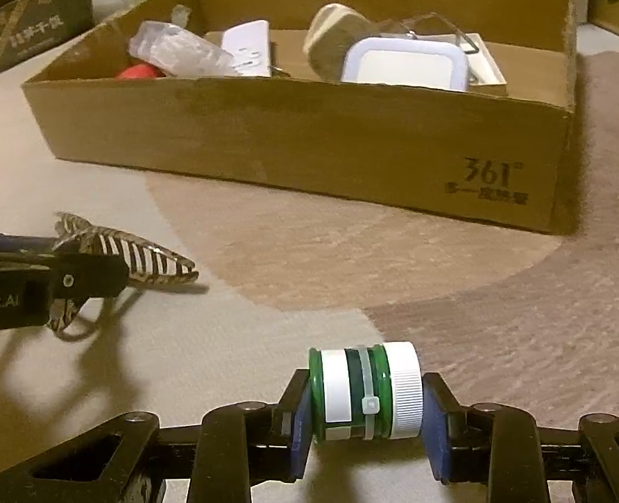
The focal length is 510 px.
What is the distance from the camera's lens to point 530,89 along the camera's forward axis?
1.003 feet

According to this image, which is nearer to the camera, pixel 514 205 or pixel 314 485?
pixel 314 485

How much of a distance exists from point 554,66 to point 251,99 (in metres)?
0.229

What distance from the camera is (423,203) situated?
235 millimetres

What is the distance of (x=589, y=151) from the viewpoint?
10.02 inches

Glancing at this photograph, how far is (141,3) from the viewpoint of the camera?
38.1 centimetres

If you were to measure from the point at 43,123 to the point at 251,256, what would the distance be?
0.651 feet

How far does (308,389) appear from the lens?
0.409 ft

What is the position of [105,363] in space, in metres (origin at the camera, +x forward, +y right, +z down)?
(0.207, -0.088, 0.047)

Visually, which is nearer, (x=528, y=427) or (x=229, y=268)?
(x=528, y=427)

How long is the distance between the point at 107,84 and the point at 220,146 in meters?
0.077

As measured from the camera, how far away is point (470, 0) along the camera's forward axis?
0.342 meters

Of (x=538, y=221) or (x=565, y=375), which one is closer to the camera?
(x=565, y=375)

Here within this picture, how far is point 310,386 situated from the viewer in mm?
128

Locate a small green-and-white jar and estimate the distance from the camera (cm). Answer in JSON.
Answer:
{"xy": [367, 398], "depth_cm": 12.7}

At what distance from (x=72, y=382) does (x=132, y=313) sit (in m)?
0.042

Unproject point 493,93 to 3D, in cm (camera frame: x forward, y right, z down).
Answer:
(30.0, 11.3, -10.0)

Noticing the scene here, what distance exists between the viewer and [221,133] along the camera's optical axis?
254 mm
